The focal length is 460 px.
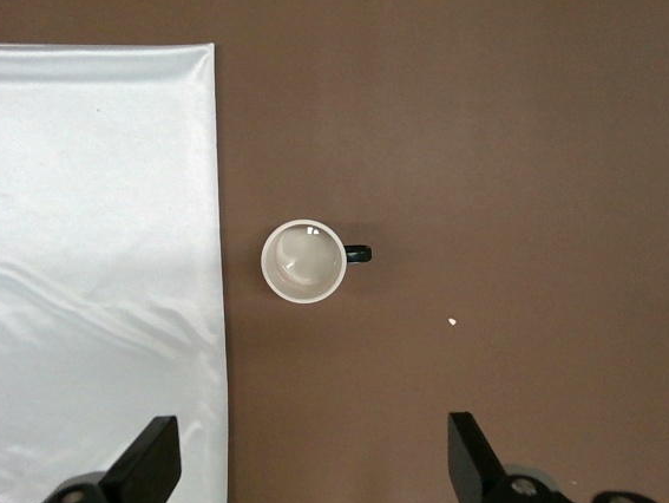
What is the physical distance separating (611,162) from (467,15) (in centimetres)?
26.4

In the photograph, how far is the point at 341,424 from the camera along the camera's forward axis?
2.046 feet

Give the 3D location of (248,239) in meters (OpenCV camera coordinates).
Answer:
(-0.112, -0.016, 0.597)

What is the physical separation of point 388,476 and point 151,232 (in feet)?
1.52

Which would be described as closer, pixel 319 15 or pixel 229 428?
pixel 319 15

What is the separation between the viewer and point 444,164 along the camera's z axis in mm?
585

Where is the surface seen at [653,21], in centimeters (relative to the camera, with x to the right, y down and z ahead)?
(40.2, -29.0, 56.4)

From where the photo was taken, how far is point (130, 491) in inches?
4.57

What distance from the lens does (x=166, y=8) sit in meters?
0.57

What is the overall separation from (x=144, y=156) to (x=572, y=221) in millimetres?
561

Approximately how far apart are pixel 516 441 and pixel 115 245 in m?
0.60

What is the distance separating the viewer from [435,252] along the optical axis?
597mm

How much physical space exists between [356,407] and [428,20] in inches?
20.16

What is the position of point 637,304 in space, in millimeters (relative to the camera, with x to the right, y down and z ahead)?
(410, 71, 603)

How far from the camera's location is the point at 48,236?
1.956 feet

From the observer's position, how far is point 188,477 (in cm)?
63.0

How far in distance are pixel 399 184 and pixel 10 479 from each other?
0.67m

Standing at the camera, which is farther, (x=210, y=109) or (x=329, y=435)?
(x=329, y=435)

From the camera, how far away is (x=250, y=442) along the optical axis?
24.67 inches

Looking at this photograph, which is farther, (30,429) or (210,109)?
(30,429)

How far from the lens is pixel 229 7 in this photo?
56.6 cm
